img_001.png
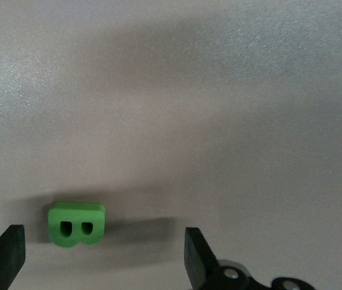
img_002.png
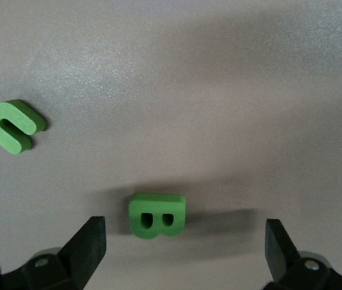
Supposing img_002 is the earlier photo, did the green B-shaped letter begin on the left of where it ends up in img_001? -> no
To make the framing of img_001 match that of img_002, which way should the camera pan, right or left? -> left
